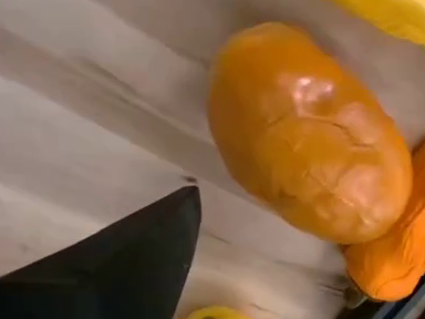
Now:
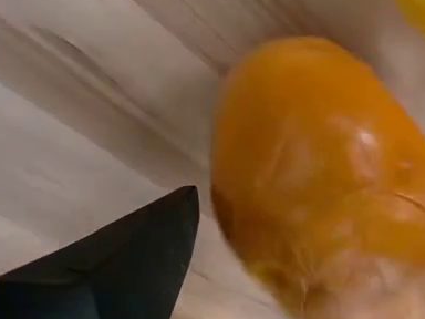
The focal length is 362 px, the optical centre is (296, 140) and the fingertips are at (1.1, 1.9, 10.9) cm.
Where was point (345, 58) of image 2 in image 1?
[283, 32]
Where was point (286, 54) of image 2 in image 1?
[242, 40]
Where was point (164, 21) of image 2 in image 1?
[158, 37]
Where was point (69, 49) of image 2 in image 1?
[96, 69]
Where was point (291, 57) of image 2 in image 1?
[245, 41]
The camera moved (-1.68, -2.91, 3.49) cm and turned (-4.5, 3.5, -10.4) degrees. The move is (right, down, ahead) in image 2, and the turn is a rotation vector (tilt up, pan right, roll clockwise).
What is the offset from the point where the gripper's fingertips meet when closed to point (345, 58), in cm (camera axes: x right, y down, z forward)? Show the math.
Match in image 1: (283, 32)
Lens distortion: small
With the camera's turn undone = (283, 32) rotated by (4.5, -3.5, 10.4) degrees = (283, -3)
Shift in x = 283 − 345 = -62 px
Pixels from centre = 283 − 296 = -13 px
Depth = (focal length × move right − pixels from centre × move ahead) ÷ shift = (362 × (-1.68) − (-13) × 3.49) ÷ (-62) = (-608.16 − (-45.37)) ÷ (-62) = -562.79 ÷ (-62) = 9.1 cm
Right of the camera = (x − centre x) × depth ÷ focal length = (345 − 296) × 9.1 ÷ 362 = 1.2 cm
Down from the camera = (y − centre y) × depth ÷ focal length = (58 − 140) × 9.1 ÷ 362 = -2.1 cm
From the fingertips = (right, down, depth) − fingertips = (1.2, -2.1, 9.1) − (1.1, 1.9, 10.9) = (0.1, -4.0, -1.8) cm
Is that point where the fingertips would close? no
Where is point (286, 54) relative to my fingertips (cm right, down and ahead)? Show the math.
Match in image 1: (242, 40)
Lens distortion: small
With the camera's turn undone = (242, 40) rotated by (4.5, -3.5, 10.4) degrees = (240, -3)
Shift in y = -3 − 54 = -57 px
Pixels from centre = -3 − 140 = -143 px
Depth = (focal length × move down − pixels from centre × move ahead) ÷ shift = (362 × (-2.91) − (-143) × 3.49) ÷ (-57) = (-1053.42 − (-499.07)) ÷ (-57) = -554.35 ÷ (-57) = 9.7 cm
Right of the camera = (x − centre x) × depth ÷ focal length = (286 − 296) × 9.7 ÷ 362 = -0.3 cm
Down from the camera = (y − centre y) × depth ÷ focal length = (54 − 140) × 9.7 ÷ 362 = -2.3 cm
From the fingertips = (right, down, depth) − fingertips = (-0.3, -2.3, 9.7) − (1.1, 1.9, 10.9) = (-1.4, -4.2, -1.2) cm
Is that point where the fingertips would close? no
